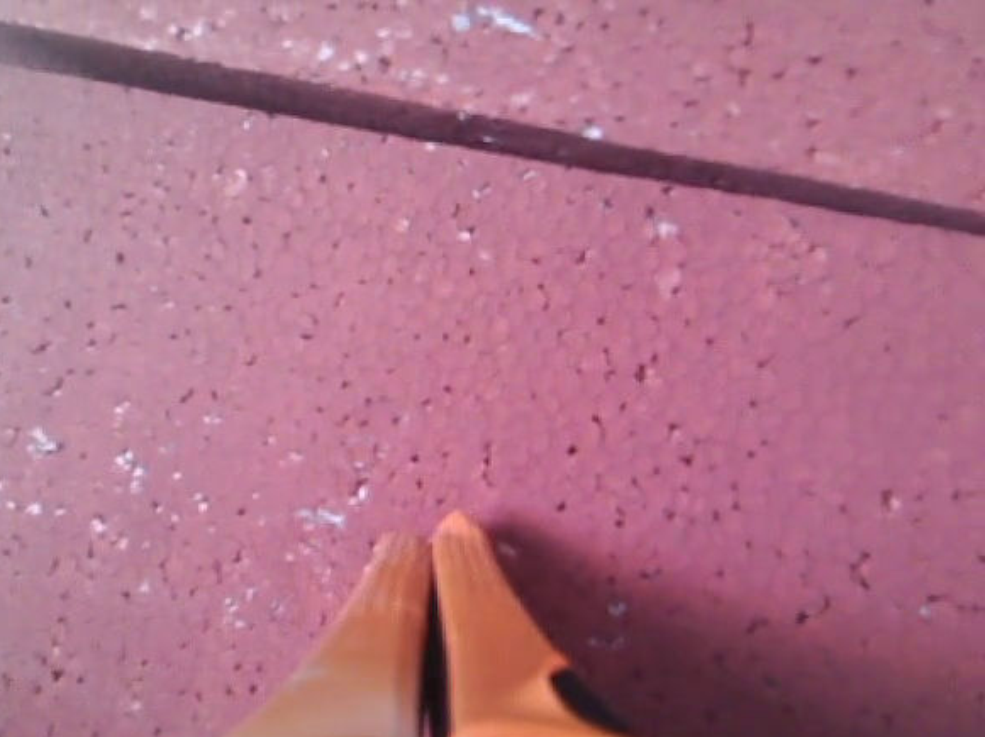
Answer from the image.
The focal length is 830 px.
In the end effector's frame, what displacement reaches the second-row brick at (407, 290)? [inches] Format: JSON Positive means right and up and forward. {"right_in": -0.2, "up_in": 1.5, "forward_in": 1.0}
